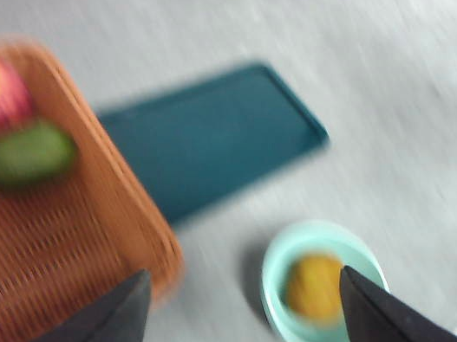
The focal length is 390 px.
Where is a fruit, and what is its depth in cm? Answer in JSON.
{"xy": [33, 154], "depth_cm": 33.0}
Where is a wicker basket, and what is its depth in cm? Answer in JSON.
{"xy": [46, 248], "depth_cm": 34.1}
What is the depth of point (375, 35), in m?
0.655
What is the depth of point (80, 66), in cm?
45.9
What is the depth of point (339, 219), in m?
0.454
